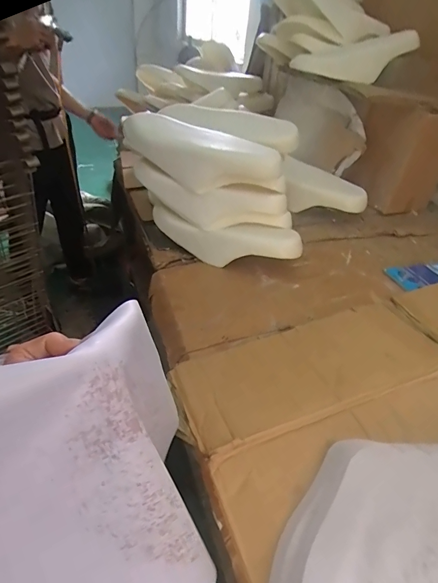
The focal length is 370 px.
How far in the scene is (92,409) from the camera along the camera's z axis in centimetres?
29.0

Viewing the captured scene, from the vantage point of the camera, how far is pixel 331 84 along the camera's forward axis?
1486 mm

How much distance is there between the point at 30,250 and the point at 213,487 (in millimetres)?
823

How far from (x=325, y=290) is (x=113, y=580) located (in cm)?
85.3

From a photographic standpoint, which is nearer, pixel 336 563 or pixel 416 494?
pixel 336 563

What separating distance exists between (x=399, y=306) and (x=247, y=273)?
0.417 m

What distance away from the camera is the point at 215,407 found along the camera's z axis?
2.296 feet

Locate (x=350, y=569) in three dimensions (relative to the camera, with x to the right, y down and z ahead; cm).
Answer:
(16.9, 35.8, 48.1)

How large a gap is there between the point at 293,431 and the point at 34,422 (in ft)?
1.655

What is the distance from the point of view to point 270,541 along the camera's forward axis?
0.564 m

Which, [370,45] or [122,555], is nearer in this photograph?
[122,555]

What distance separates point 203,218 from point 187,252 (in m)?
0.125

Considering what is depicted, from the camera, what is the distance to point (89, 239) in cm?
228.7

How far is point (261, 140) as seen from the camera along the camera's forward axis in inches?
49.60

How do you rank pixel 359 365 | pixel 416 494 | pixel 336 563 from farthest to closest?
pixel 359 365 > pixel 416 494 > pixel 336 563

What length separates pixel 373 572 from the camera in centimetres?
47.8

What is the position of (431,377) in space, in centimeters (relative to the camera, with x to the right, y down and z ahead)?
(42.5, 17.2, 74.9)

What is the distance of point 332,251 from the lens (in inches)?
48.41

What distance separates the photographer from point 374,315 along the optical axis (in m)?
0.891

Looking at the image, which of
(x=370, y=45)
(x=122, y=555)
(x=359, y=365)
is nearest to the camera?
(x=122, y=555)

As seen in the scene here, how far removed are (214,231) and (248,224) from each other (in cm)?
10.4

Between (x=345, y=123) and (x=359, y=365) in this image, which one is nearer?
(x=359, y=365)

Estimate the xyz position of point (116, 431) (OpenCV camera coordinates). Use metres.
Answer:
(-0.084, 0.115, 0.308)
